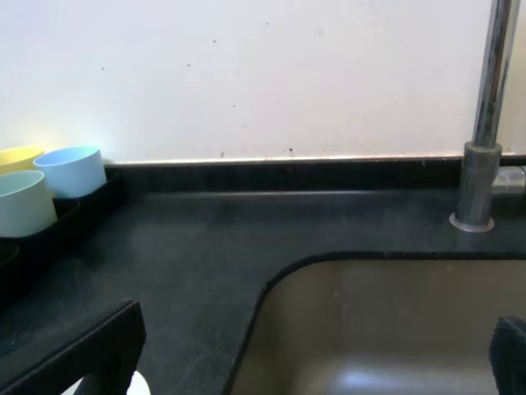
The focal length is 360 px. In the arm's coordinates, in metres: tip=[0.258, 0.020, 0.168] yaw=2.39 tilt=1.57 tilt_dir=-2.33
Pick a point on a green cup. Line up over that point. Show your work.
Green cup: at (10, 203)
Spot straight below the gripper: below the picture
Offset right in the picture ≈ -0.335 m
Offset up in the picture ≈ 0.253 m
Picture right, in the arm's axes = (cos(yaw), sin(yaw)) = (cos(2.39), sin(2.39)) = (-0.731, 0.683)
Picture up, in the arm's axes = (-sin(yaw), cos(yaw)) = (-0.683, -0.731)
Move = offset right · picture right + offset up · picture up = -0.335 · (-0.731, 0.683) + 0.253 · (-0.683, -0.731) = (0.072, -0.414) m
New position = tip + move = (0.258, 0.020) + (0.072, -0.414) = (0.330, -0.394) m
Distance to move = √(0.072² + (-0.414)²) = 0.420 m
Lined up to begin with (within 0.02 m)? 0.420 ≥ 0.02, so no
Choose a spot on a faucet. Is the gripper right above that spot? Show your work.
Faucet: at (488, 179)
Spot straight below the gripper: below the picture
Offset right in the picture ≈ 0.166 m
Offset up in the picture ≈ 0.274 m
Picture right, in the arm's axes = (cos(yaw), sin(yaw)) = (cos(2.39), sin(2.39)) = (-0.731, 0.683)
Picture up, in the arm's axes = (-sin(yaw), cos(yaw)) = (-0.683, -0.731)
Move = offset right · picture right + offset up · picture up = 0.166 · (-0.731, 0.683) + 0.274 · (-0.683, -0.731) = (-0.308, -0.087) m
New position = tip + move = (0.258, 0.020) + (-0.308, -0.087) = (-0.050, -0.067) m
Distance to move = √((-0.308)² + (-0.087)²) = 0.320 m
Lined up (within 0.02 m)? 0.320 ≥ 0.02, so no
